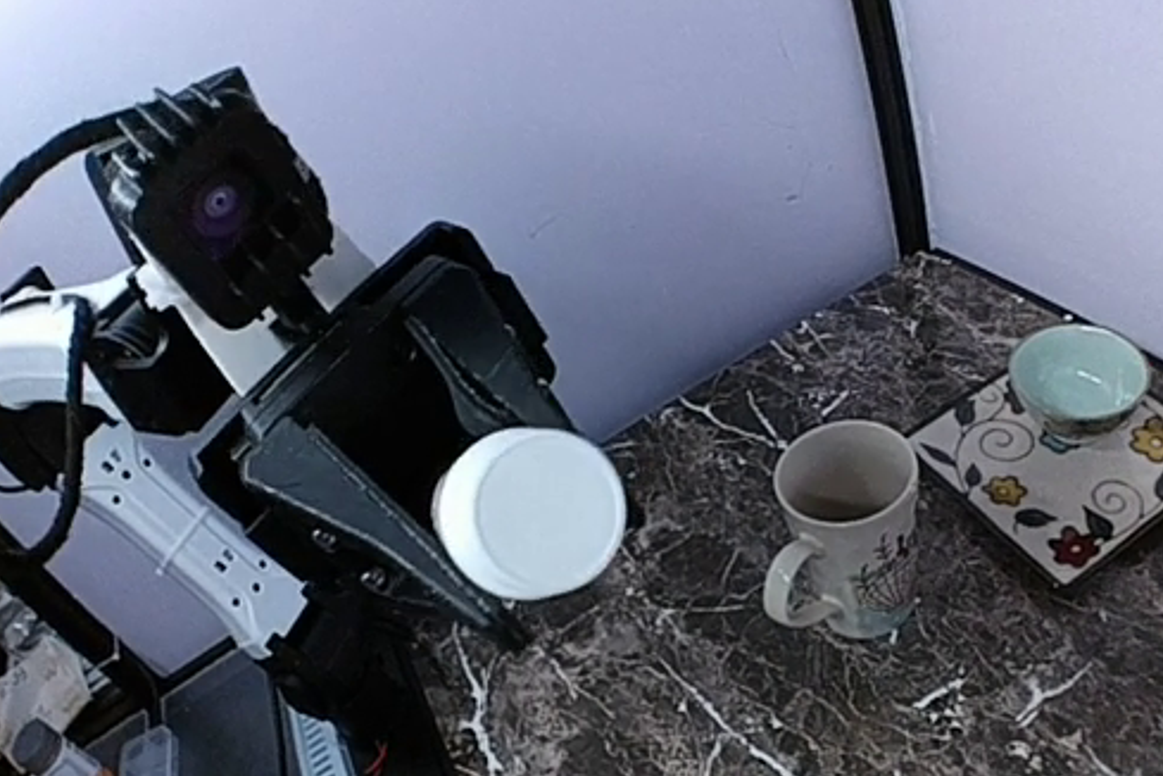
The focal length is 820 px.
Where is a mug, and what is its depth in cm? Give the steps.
Position in the image: (845, 482)
Endpoints: (789, 527), (911, 530)
Size in pixels = √((911 - 789)² + (530 - 527)²) = 122 px
True size ≈ 7.7 cm
Depth = focal length · true size / size in pixels = 820 · 7.7 / 122 = 51.8 cm
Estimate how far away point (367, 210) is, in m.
0.636
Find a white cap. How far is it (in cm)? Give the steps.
Position in the image: (529, 510)
Endpoints: (434, 514), (624, 514)
Size in pixels = 624 - 434 = 190 px
True size ≈ 3.4 cm
Depth = focal length · true size / size in pixels = 820 · 3.4 / 190 = 14.7 cm
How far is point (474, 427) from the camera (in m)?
0.189
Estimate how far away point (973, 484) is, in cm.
61.7
